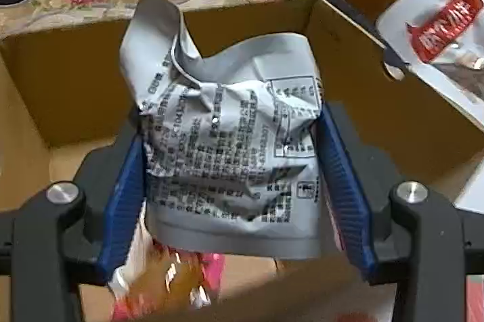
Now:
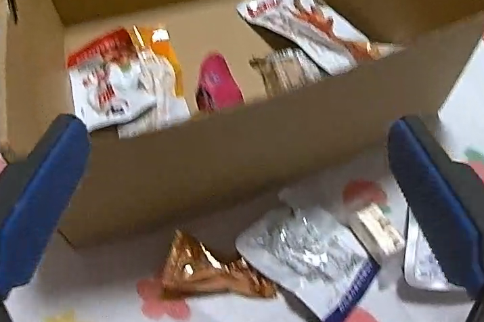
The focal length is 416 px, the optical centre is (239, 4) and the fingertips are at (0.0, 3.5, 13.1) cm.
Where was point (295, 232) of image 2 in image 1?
out of view
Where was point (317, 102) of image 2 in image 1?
[307, 269]
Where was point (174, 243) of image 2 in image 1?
out of view
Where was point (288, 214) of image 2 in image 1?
out of view
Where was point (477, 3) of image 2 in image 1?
[476, 142]
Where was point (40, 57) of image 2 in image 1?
[23, 187]
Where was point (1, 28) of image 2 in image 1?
out of view
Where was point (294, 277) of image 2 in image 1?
out of view
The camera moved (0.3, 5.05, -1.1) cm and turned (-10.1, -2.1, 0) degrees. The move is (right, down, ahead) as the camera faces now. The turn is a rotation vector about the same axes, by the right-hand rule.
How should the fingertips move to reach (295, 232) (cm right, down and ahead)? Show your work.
Same point in image 1: out of view, so can't triangulate
Estimated depth ~ 22.4 cm
Right of the camera ~ 3.4 cm
Down from the camera ~ 13.8 cm
From the fingertips = (right, down, depth) - fingertips = (3.4, 13.8, 22.4) - (0.0, 3.5, 13.1) = (3.4, 10.3, 9.3) cm
Between the fingers? no
